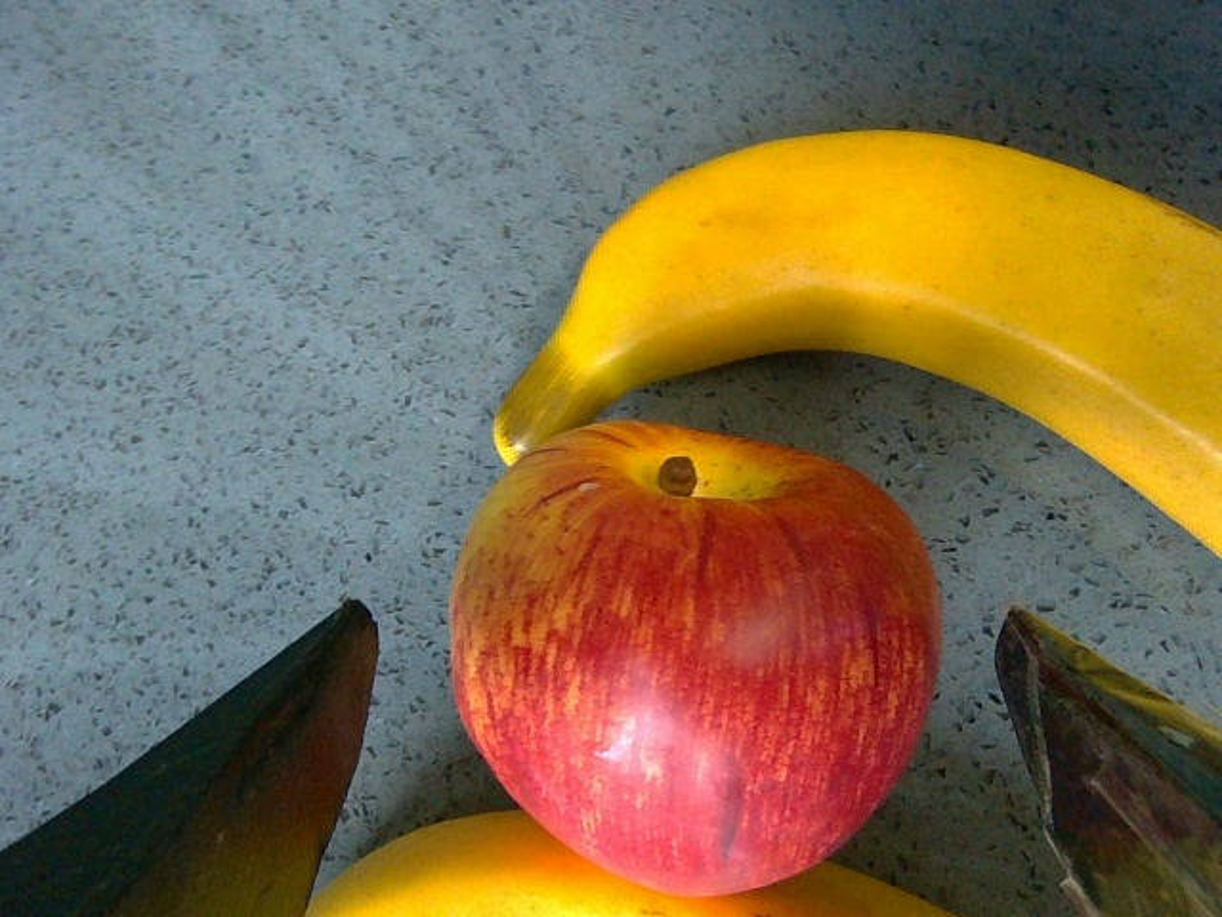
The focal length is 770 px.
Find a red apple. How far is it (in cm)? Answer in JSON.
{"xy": [697, 616], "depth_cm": 9.1}
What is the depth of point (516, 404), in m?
0.161
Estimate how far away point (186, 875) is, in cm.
6.3
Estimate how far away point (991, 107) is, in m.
0.175
